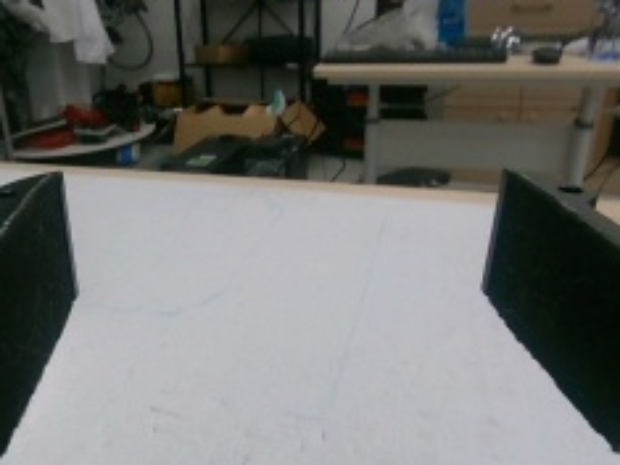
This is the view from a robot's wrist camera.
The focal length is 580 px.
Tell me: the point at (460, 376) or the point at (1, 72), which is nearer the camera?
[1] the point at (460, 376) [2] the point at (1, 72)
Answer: 1
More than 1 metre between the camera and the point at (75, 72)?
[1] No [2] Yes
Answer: 2
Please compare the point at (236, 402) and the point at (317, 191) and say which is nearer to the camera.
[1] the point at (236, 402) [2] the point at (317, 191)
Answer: 1
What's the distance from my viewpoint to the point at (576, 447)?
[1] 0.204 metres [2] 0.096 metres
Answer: 1
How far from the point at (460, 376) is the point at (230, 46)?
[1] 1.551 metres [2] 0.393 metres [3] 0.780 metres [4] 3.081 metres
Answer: 4
